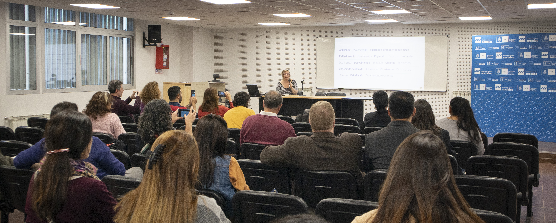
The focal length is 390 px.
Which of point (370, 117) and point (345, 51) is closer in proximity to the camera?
point (370, 117)

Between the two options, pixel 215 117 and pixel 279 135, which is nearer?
pixel 215 117

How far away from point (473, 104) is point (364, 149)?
7.20 metres

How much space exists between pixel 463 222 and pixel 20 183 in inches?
114

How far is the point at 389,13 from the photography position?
8.20 metres

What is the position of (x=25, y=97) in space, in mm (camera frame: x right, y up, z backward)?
(-5025, 287, -7855)

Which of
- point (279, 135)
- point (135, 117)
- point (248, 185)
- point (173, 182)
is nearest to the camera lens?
point (173, 182)

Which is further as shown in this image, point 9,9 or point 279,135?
point 9,9

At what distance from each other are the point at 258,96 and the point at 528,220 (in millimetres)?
6672

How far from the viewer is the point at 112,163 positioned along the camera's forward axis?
269cm

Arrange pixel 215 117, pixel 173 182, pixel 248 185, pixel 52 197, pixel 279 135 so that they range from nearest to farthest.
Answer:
pixel 173 182 < pixel 52 197 < pixel 215 117 < pixel 248 185 < pixel 279 135

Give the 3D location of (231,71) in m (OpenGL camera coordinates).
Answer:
(-1.48, 1.29, -12.56)

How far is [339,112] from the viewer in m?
8.86

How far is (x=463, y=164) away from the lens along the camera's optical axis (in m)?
4.05

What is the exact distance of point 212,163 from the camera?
2363 millimetres

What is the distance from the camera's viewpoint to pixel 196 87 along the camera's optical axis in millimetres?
11430

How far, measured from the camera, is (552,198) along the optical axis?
4887 millimetres

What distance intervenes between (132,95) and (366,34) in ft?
21.5

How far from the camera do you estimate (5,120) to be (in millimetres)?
7496

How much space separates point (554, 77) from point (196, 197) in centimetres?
963

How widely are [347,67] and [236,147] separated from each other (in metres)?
7.63

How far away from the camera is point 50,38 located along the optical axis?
8.36 metres

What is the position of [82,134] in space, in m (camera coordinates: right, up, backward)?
(-0.95, -0.11, -1.91)
